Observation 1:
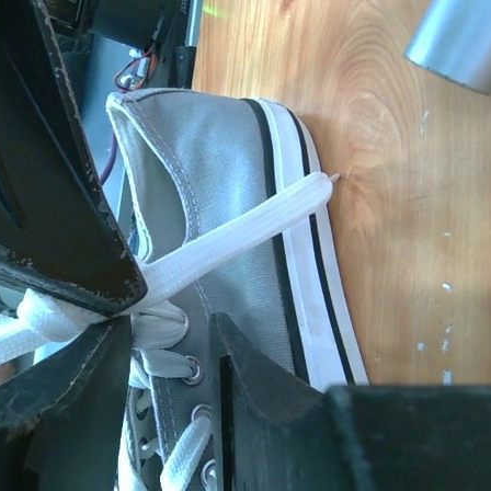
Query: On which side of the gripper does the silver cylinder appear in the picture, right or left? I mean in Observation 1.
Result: right
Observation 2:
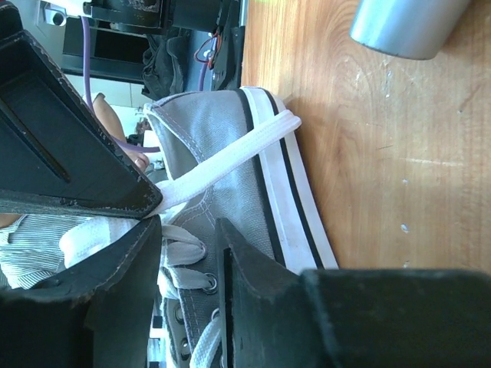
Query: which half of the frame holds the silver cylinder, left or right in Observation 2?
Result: right
